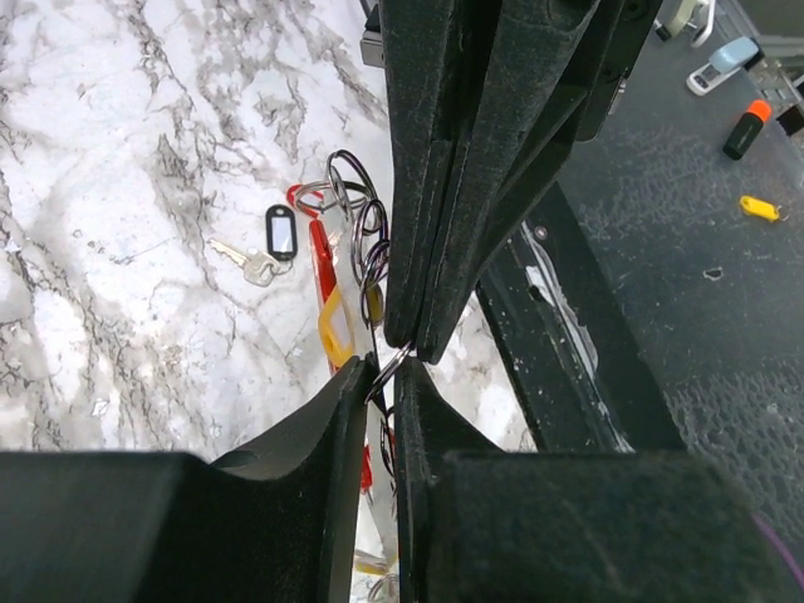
Suppose the lens faces north horizontally: is the silver key near column 245, row 260 more to the east or west of the image centre?
West

Would the black tag near column 279, row 233 be in the half of this photo touching the neighbouring image if the neighbour went on the left?
Yes

